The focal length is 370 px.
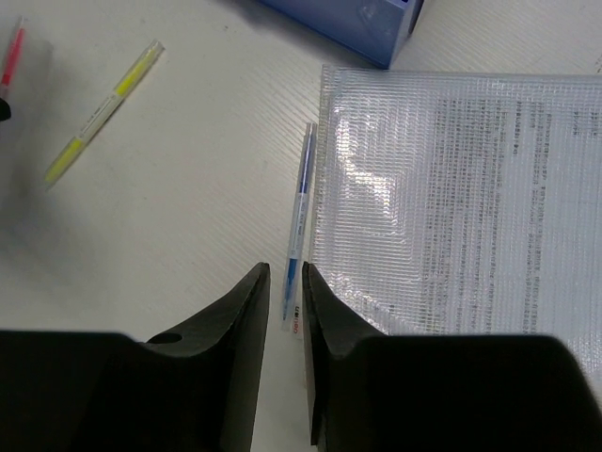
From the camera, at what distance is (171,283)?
28.8 cm

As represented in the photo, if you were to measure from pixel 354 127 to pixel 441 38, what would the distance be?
91 millimetres

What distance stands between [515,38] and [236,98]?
0.685 feet

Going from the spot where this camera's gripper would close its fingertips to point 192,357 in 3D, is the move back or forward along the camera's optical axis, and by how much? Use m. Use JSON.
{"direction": "back", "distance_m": 0.103}

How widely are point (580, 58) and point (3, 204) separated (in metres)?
0.462

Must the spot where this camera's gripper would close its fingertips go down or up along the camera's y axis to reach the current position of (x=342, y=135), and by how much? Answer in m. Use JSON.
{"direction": "up", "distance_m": 0.088}

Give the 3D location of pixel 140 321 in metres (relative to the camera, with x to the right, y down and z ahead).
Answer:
(-0.128, 0.071, 0.291)

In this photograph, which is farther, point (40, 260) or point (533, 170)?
point (40, 260)

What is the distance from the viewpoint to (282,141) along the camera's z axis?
0.919 feet

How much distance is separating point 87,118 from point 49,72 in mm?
54

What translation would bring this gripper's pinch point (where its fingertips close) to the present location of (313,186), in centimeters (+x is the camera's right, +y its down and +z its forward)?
(1.6, -5.0, 12.6)

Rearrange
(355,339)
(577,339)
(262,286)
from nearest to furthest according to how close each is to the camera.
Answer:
(355,339) → (262,286) → (577,339)

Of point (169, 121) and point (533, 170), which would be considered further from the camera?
point (169, 121)

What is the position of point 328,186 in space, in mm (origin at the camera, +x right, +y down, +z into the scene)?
(20, -33, 273)

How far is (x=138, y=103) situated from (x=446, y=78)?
0.781 feet

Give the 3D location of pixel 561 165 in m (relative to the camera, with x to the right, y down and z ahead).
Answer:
(0.181, -0.046, 0.254)

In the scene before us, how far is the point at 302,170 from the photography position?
10.91 inches

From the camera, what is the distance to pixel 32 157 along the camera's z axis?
0.305 metres

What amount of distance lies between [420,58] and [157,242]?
244 millimetres

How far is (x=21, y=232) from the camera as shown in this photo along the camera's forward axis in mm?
305

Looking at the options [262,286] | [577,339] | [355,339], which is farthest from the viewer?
[577,339]

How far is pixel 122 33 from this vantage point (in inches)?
11.74

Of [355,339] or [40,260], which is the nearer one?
[355,339]

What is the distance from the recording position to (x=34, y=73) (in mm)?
307

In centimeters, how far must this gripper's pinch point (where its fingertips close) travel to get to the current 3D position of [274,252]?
13.0

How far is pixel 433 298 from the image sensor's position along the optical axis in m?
0.262

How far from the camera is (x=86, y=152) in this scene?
29.9 centimetres
